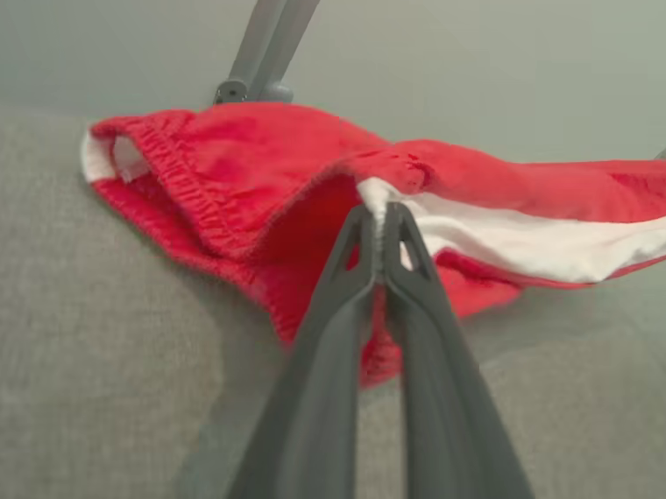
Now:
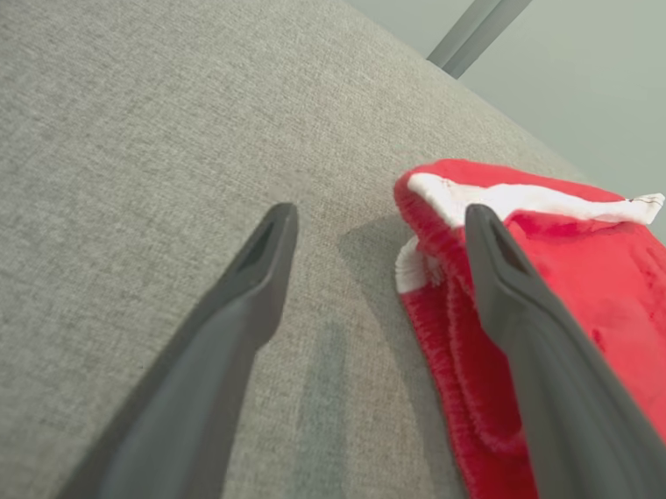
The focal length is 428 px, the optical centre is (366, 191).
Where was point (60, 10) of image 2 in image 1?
out of view
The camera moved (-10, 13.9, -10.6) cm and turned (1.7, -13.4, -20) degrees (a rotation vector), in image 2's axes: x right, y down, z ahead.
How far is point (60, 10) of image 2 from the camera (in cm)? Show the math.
Match in image 1: out of view, so can't triangulate
Depth by eye ≈ 14.9 cm
